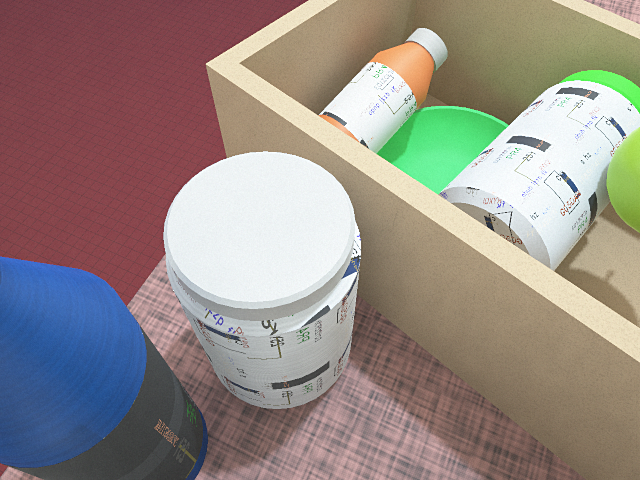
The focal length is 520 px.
The jar seen at (x=267, y=274) is roughly 8.1 centimeters across.
The camera depth at the bottle seen at (x=387, y=90) is 34.2 centimeters.
